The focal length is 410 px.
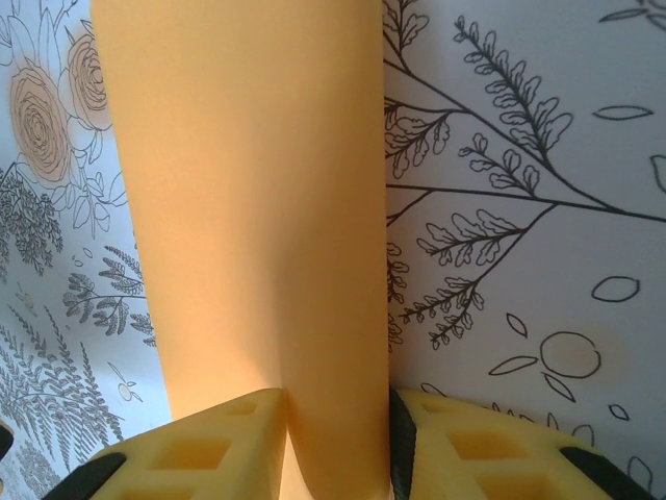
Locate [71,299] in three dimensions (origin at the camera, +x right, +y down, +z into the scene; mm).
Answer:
(-109, 20, 165)

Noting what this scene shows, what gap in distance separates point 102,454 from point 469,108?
0.265 feet

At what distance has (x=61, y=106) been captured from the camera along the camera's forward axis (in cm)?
13.1

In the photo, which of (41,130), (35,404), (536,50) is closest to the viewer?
(536,50)

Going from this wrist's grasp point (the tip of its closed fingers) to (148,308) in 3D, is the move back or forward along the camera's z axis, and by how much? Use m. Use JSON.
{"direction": "forward", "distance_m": 0.040}

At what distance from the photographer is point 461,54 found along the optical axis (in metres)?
0.065

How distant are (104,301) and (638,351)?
0.525 feet

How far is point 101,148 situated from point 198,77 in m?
0.057

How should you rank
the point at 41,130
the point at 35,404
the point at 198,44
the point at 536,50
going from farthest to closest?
the point at 35,404 > the point at 41,130 > the point at 198,44 > the point at 536,50

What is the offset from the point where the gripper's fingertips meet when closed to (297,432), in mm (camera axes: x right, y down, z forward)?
(-10, 7, 0)

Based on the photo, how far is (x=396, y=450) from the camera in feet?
0.286

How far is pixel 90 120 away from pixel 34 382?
6.59 inches

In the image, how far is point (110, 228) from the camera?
0.441 ft

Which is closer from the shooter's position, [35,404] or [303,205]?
[303,205]

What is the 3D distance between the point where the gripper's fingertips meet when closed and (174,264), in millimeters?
60

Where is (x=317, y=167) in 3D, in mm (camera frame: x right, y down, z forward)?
(-3, -15, 75)

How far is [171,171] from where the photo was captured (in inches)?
4.03

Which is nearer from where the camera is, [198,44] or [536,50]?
[536,50]

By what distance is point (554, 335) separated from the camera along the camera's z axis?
7.0cm

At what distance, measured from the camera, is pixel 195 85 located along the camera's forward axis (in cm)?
8.9

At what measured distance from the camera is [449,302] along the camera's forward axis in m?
0.078

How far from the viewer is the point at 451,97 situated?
68 millimetres

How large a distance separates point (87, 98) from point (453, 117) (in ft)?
0.366

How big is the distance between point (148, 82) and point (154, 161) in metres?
0.019

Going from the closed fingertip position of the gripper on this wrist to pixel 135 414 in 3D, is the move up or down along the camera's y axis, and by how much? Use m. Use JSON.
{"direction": "down", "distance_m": 0.030}

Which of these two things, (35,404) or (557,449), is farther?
(35,404)

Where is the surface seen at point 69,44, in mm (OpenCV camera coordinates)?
(-80, -61, 120)
